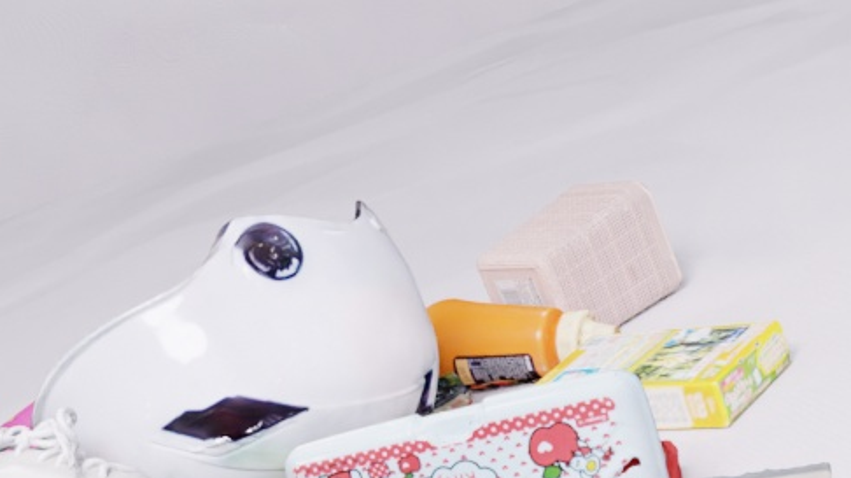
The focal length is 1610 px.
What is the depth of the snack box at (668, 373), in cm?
99.6
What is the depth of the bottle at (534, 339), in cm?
111.8
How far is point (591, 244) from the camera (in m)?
1.128
